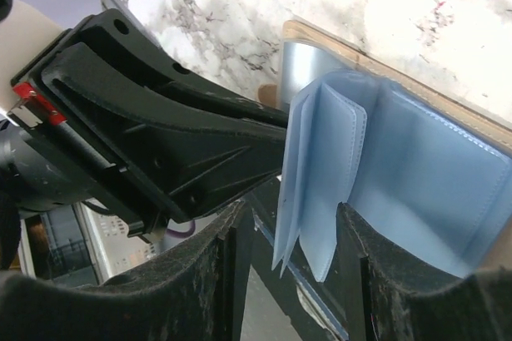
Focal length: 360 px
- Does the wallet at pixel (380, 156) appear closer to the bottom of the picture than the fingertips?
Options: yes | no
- no
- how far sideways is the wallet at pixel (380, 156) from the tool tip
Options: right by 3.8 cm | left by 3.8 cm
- right by 3.8 cm
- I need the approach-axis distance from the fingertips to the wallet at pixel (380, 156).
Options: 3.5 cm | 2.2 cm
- 2.2 cm
